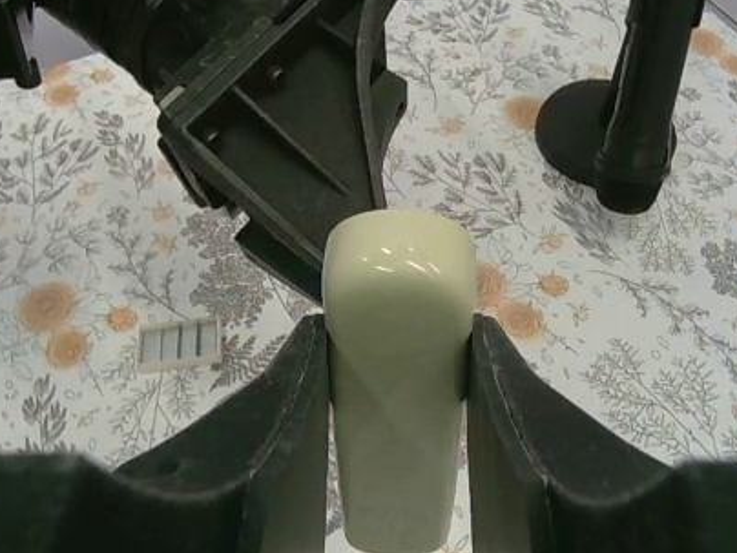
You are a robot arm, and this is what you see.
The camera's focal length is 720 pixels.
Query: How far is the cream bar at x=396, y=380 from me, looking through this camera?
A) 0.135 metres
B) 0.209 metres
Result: A)
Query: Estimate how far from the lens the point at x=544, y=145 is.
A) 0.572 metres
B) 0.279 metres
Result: A)
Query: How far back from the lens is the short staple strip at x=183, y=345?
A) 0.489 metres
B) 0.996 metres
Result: A)
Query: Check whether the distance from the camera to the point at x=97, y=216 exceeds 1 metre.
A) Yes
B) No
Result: B)
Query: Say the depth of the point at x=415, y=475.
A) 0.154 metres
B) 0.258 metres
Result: A)
